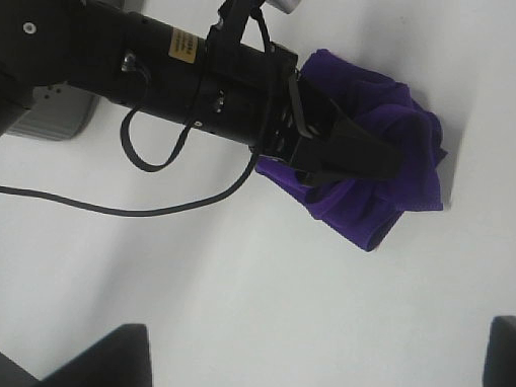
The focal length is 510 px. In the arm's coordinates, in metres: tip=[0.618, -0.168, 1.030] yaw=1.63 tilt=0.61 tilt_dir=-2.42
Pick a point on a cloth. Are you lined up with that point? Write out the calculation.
Cloth: at (362, 208)
Where the gripper would land, going straight down: (455, 306)
Error right in the image ≈ -0.069 m
Error up in the image ≈ 0.076 m
Image right, in the arm's axes = (cos(yaw), sin(yaw)) = (cos(1.63), sin(1.63)) = (-0.059, 0.998)
Image up, in the arm's axes = (-sin(yaw), cos(yaw)) = (-0.998, -0.059)
Move = error right * image right + error up * image up = -0.069 * (-0.059, 0.998) + 0.076 * (-0.998, -0.059) = (-0.072, -0.073) m
Target = tip + move = (0.618, -0.168) + (-0.072, -0.073) = (0.546, -0.241) m
Length of the move = sqrt((-0.072)^2 + (-0.073)^2) = 0.103 m
Lined up (within 0.02 m)? 0.103 >= 0.02, so no
